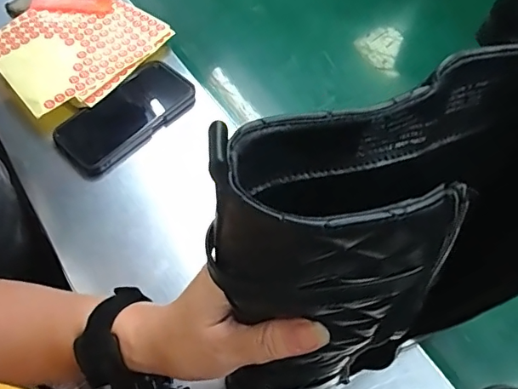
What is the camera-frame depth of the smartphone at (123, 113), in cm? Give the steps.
Opposite edges: (67, 160), (182, 76)
Physical size across the line of sight ≈ 16.6 cm
Apparent size = √((182 − 67)² + (160 − 76)²) = 142 px
Focal length ≈ 490 px
Depth = focal length × physical size ÷ apparent size = 490 × 16.6 ÷ 142 = 57.3 cm
